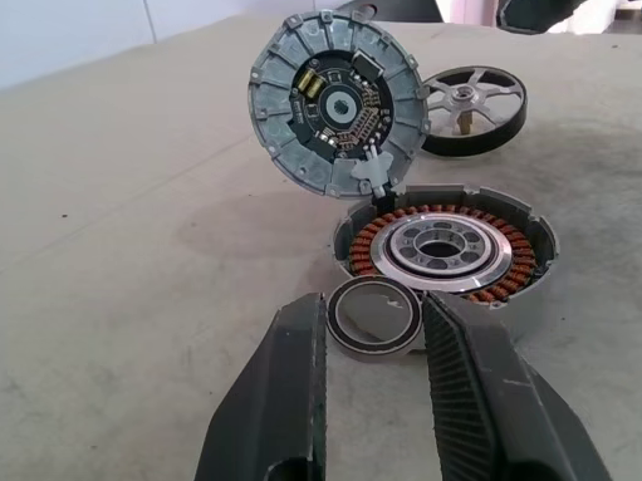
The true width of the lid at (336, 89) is 8.5cm.
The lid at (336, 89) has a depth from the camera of 23.2cm.
